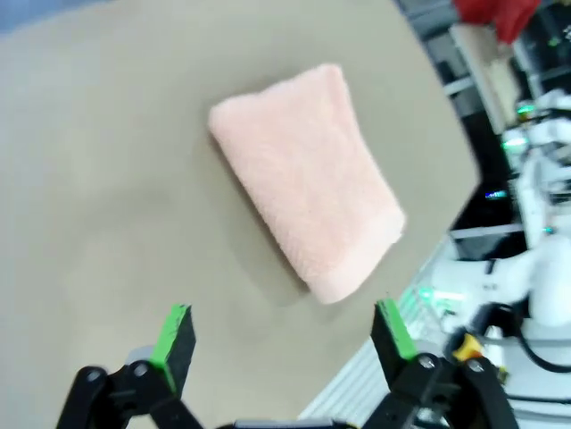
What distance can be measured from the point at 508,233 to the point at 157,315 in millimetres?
2148

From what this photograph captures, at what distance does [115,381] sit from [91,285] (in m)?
0.223

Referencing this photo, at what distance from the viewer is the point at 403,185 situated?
570 mm

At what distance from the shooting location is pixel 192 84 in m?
0.362

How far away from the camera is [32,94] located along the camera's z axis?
25.1cm

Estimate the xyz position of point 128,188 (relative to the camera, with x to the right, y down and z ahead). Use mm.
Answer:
(-161, -32, 305)

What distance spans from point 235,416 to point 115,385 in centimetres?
30.0

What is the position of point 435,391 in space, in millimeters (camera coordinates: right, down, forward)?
(50, 57, 88)

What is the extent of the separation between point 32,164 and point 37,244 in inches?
3.13

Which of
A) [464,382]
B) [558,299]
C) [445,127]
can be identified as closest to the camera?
[464,382]

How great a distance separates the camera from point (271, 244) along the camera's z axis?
0.394 m

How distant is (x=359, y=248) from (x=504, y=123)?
1.592 meters

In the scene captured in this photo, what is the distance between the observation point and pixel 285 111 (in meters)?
0.359

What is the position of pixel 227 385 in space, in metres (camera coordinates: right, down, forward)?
(-0.066, 0.189, 0.332)

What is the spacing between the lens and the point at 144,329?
0.962 ft

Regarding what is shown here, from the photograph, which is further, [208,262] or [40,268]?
[208,262]

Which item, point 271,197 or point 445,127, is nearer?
point 271,197

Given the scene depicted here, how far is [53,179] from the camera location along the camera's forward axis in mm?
261

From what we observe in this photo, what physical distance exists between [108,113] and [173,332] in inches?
11.21

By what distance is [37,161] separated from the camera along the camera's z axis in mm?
252

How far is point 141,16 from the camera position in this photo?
332 millimetres

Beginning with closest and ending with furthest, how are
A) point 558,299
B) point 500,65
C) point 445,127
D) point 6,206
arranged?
point 6,206, point 558,299, point 445,127, point 500,65

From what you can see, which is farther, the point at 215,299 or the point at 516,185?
the point at 516,185
